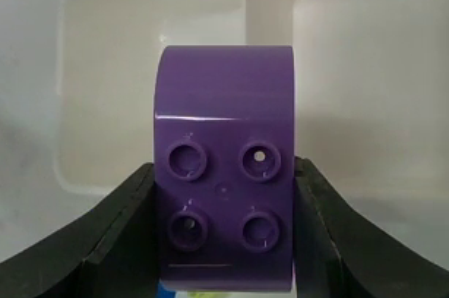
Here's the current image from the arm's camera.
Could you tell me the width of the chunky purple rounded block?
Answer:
31 millimeters.
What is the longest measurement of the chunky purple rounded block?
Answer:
57 millimeters.
